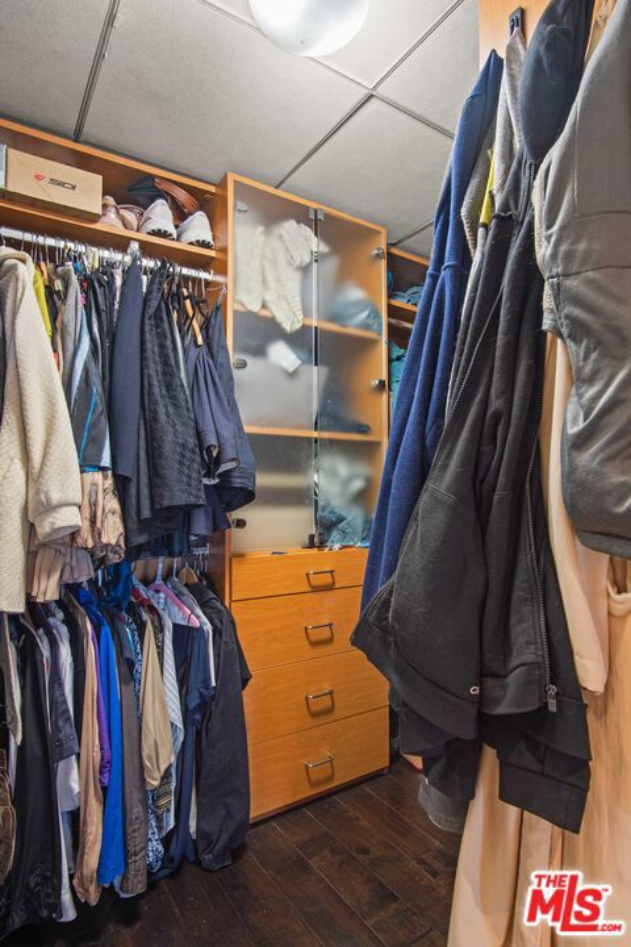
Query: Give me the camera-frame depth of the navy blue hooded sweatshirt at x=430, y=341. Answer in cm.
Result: I'd estimate 94.2 cm.
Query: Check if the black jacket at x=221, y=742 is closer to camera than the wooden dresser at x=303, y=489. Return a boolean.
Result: true
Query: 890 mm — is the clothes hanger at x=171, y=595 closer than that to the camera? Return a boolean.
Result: false
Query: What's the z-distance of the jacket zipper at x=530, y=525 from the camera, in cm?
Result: Depth: 80.4 cm.
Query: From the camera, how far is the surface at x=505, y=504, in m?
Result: The surface at x=505, y=504 sits about 0.804 m away.
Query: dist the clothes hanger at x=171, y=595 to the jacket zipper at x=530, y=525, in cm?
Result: Around 117.5 cm.
